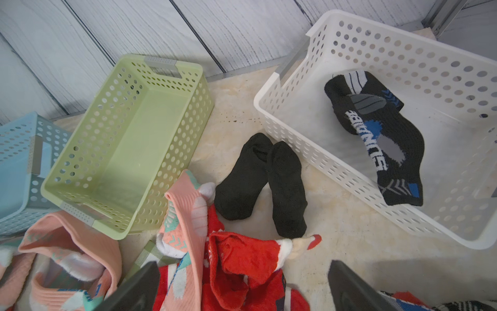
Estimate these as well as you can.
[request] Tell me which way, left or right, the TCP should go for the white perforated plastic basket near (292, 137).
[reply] right
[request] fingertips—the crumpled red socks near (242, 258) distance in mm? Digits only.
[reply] 127
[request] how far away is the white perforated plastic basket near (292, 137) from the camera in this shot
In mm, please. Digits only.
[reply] 259
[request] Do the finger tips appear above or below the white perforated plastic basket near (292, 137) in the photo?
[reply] below
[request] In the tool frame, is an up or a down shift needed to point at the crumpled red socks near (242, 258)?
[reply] down
